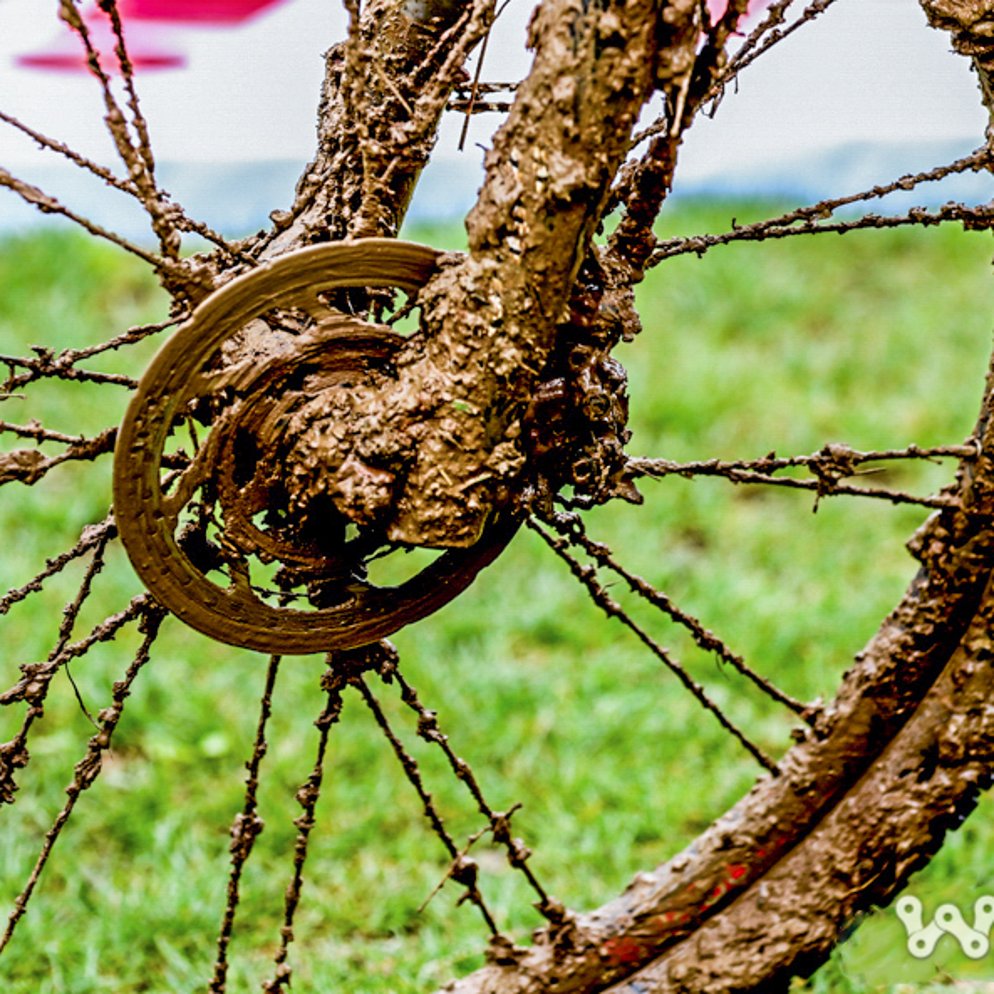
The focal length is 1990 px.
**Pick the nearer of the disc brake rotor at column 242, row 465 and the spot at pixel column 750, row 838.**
disc brake rotor at column 242, row 465

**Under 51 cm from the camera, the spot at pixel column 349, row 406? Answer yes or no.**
No

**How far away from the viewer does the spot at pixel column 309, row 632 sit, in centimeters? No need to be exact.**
88

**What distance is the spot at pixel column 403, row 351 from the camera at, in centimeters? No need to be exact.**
86

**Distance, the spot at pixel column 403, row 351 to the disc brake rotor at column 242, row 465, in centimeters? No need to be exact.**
8

